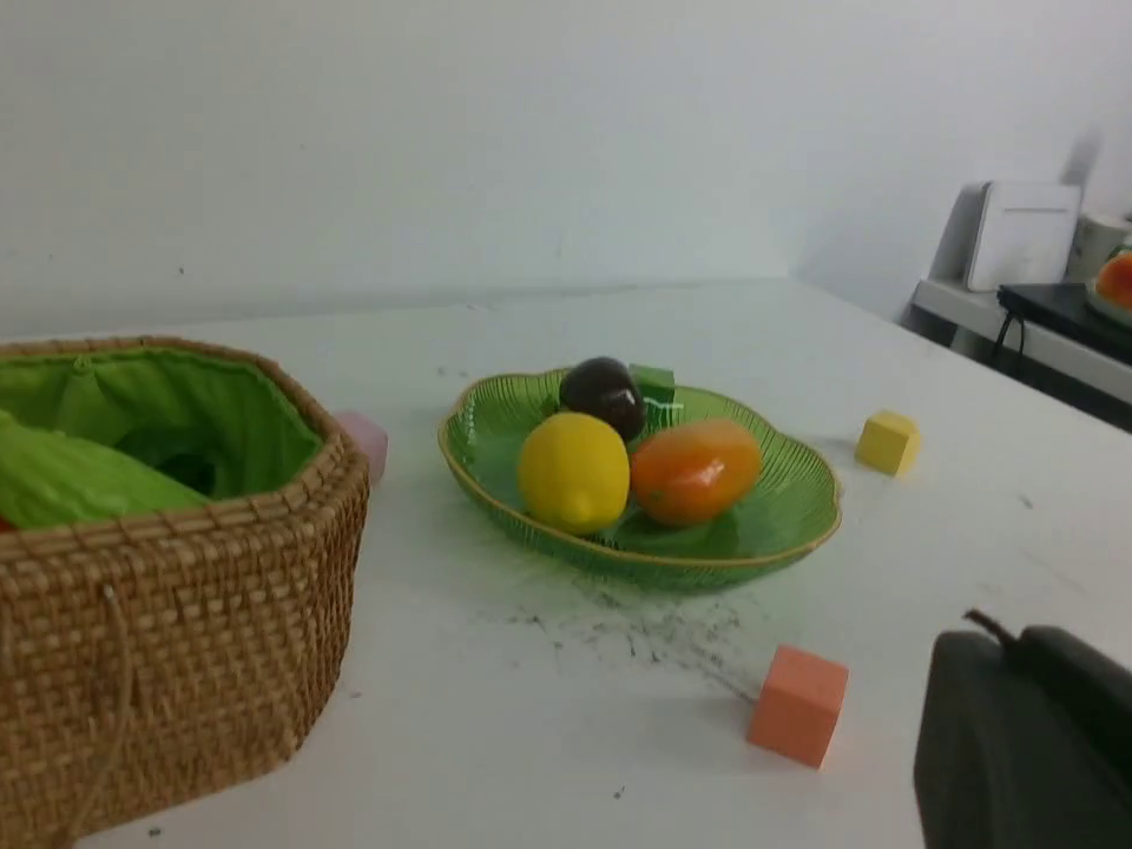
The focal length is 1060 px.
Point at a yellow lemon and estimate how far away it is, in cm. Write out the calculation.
Pixel: (572, 461)
Endpoints: (518, 473), (629, 473)
Apparent size = 629 - 518 = 111 px
True size ≈ 6.2 cm
Depth = focal length · true size / apparent size = 1060 · 6.2 / 111 = 59.2 cm
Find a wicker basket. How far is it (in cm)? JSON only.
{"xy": [85, 670], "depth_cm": 34.5}
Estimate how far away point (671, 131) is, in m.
0.97
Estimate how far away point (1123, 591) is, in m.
0.68
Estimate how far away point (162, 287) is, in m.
0.78
